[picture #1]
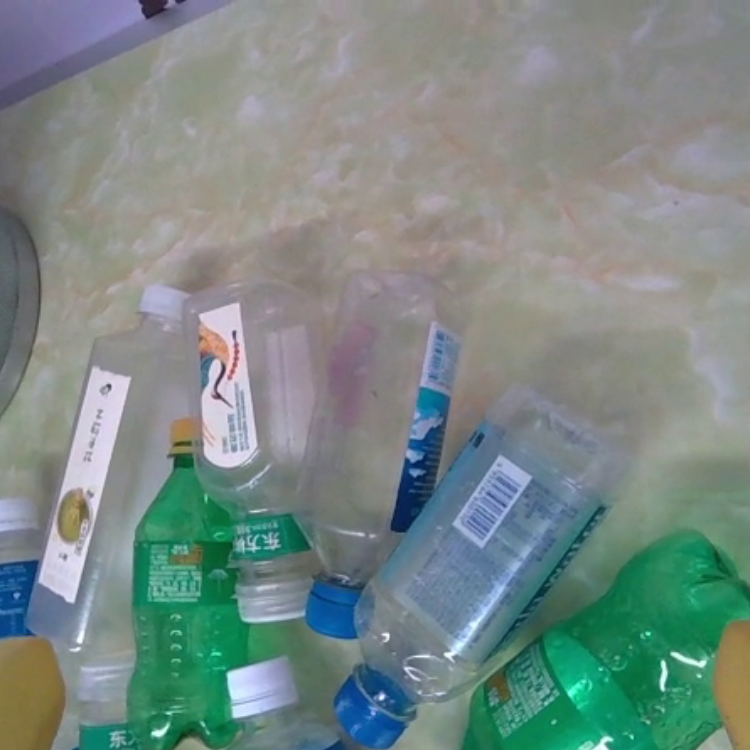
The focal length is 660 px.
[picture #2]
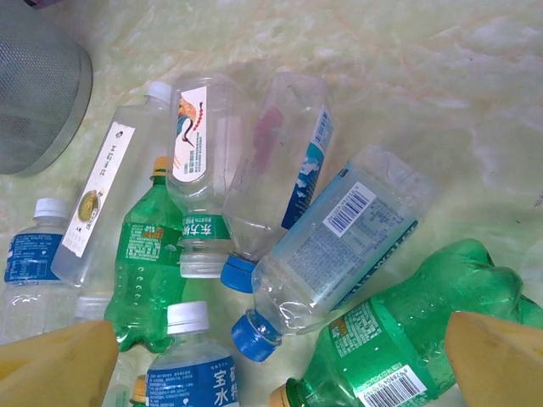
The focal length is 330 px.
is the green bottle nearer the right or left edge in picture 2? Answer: left
